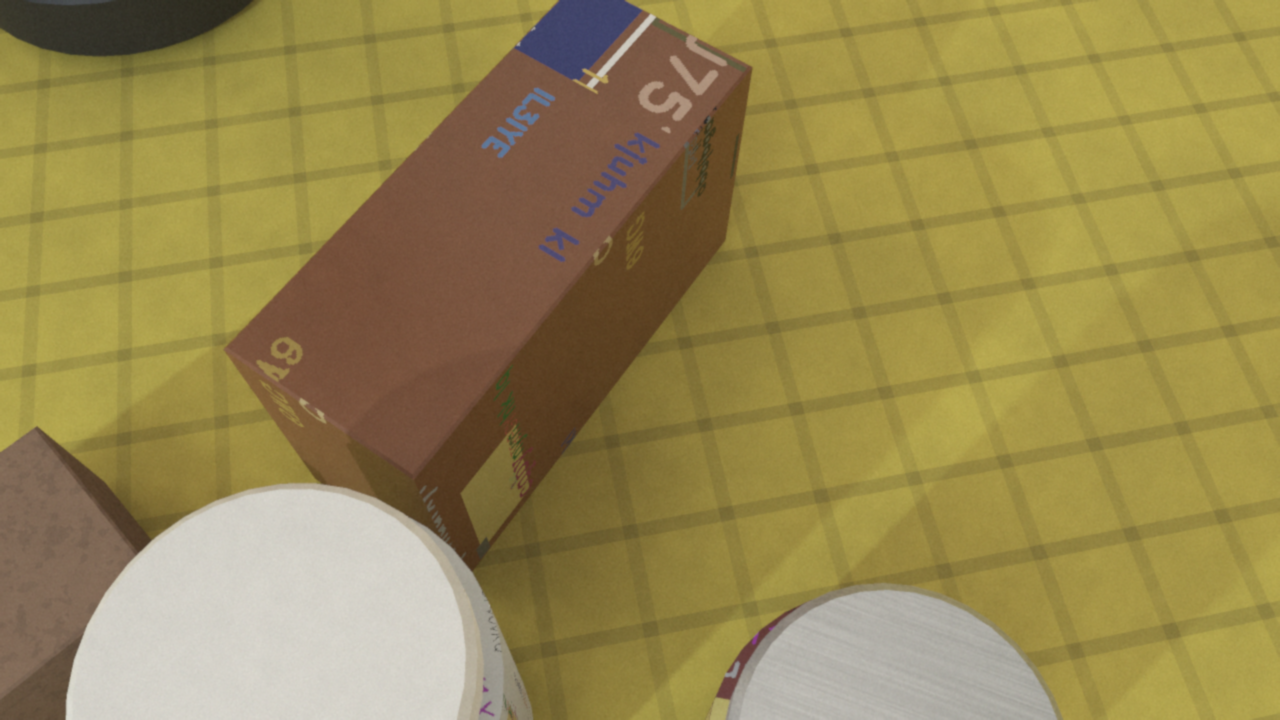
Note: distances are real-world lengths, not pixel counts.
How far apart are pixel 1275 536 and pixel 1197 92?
0.180 m

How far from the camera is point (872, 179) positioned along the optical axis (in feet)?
1.338

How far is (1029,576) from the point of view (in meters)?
0.342

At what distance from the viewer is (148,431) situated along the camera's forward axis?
358 millimetres

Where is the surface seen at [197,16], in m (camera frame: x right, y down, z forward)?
(-0.170, -0.132, 0.422)

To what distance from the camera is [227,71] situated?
0.426m

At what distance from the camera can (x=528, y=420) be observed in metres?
0.307

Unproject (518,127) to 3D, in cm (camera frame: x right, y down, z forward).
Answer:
(-3.3, -6.4, 30.1)

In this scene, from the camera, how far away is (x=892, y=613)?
8.88 inches

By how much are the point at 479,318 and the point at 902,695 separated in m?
0.132

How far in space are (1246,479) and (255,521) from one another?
30.6 centimetres

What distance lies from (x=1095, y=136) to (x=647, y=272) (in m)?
0.201

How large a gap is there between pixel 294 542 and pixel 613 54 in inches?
6.56

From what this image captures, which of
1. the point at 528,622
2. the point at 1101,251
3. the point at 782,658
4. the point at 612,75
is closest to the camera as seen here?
the point at 782,658

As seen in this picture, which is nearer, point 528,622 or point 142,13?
point 528,622

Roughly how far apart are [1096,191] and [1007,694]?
0.248 meters

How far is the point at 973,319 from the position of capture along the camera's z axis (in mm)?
382

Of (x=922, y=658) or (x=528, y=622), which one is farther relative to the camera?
(x=528, y=622)

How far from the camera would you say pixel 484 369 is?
268 mm

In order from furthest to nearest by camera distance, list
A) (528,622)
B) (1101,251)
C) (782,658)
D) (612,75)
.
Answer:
(1101,251)
(528,622)
(612,75)
(782,658)

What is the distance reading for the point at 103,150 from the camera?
408 millimetres

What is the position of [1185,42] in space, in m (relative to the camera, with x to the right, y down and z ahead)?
(0.218, -0.127, 0.440)
